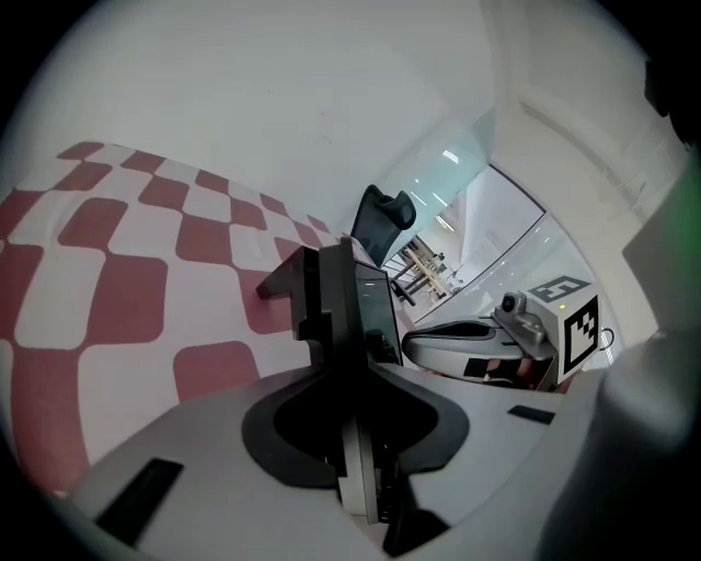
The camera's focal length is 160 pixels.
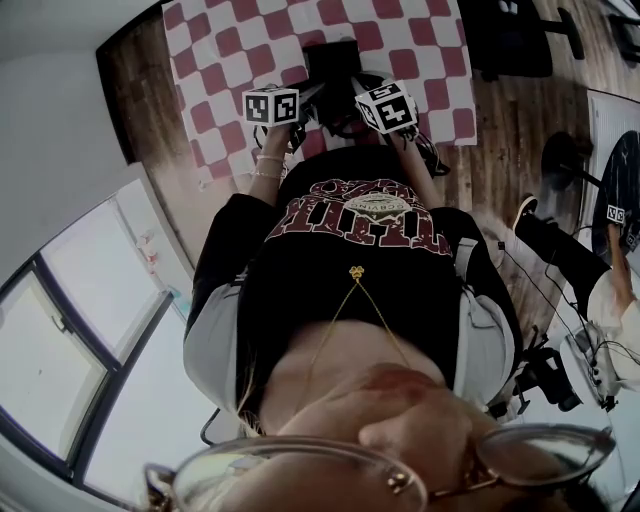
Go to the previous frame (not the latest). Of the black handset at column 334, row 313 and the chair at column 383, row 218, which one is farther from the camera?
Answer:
chair
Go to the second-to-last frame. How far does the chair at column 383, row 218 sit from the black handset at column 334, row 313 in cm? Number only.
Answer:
102.4
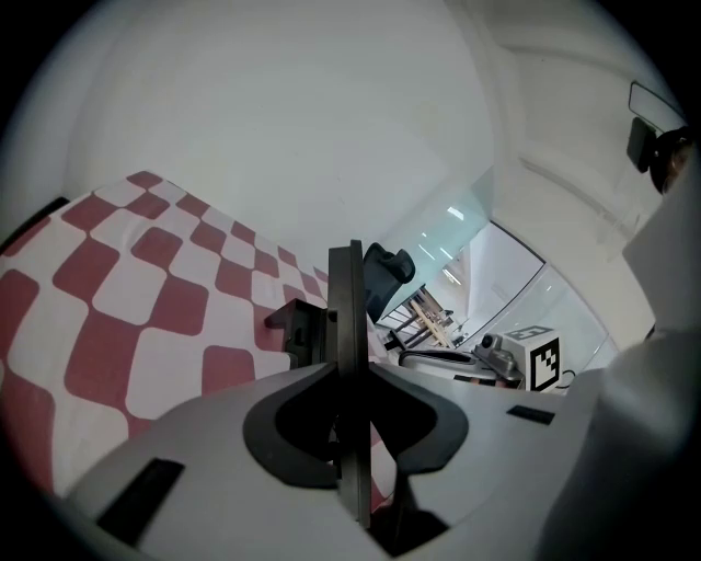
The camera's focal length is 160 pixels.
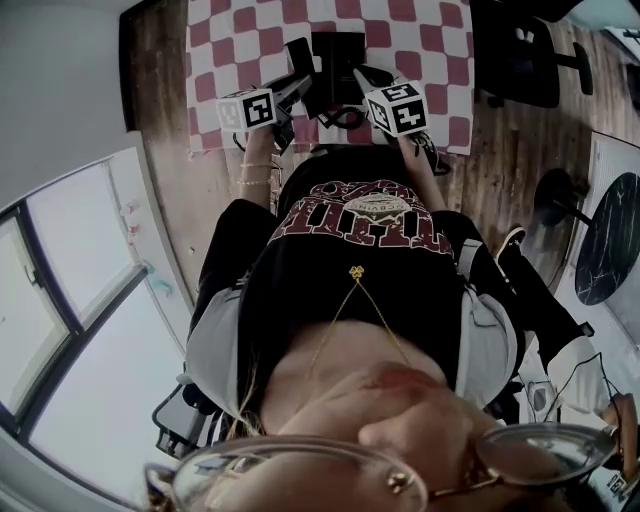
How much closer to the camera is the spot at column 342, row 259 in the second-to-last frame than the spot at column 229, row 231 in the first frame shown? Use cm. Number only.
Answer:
8.4
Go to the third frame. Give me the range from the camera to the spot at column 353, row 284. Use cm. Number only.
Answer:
10.7
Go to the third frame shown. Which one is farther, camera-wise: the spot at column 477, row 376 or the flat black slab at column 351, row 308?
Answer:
spot at column 477, row 376
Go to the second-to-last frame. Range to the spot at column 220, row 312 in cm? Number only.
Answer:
19.6
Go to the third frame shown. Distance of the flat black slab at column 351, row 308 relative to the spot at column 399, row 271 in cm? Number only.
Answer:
109.8
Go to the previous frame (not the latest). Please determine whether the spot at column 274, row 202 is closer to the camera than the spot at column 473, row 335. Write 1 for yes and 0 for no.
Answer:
1
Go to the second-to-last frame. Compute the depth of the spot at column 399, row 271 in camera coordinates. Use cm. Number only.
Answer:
114.3
